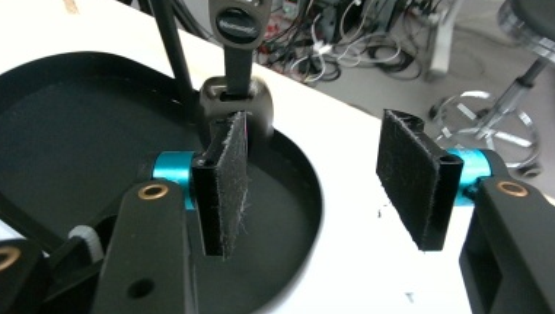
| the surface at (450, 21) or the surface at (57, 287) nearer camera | The surface at (57, 287) |
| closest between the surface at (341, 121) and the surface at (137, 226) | The surface at (137, 226) |
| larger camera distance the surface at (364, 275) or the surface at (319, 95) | The surface at (319, 95) |
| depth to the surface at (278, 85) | 31.9 centimeters |
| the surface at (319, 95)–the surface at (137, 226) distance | 27.3 centimeters |
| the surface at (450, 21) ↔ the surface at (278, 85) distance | 149.9 centimeters |
